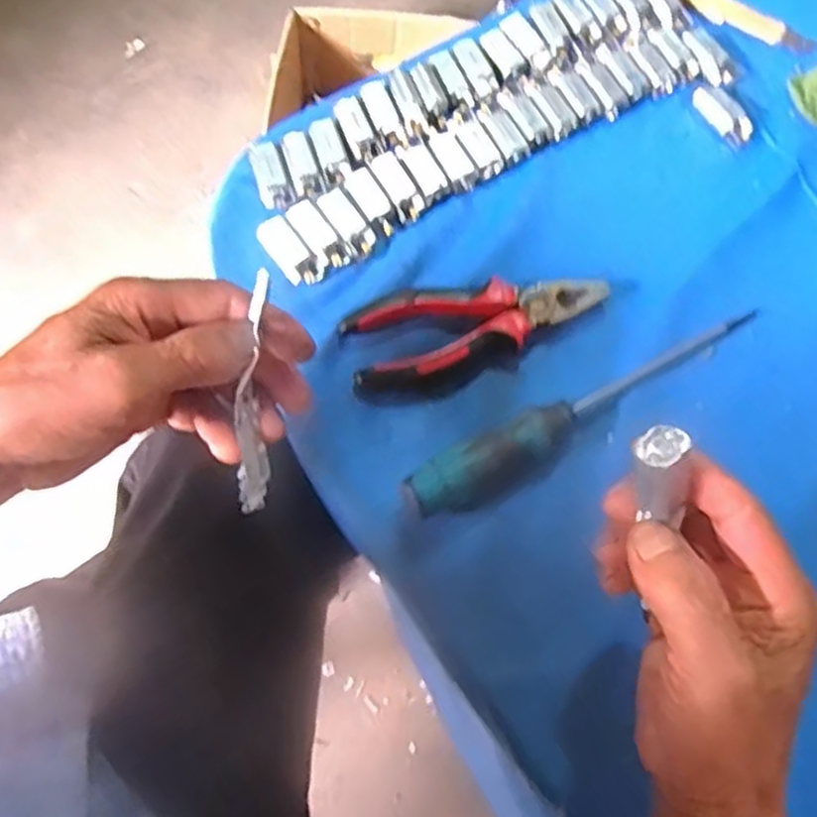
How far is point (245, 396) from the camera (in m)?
0.339
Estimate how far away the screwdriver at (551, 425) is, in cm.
43.2
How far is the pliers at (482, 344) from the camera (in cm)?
44.8
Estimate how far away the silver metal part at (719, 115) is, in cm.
51.6
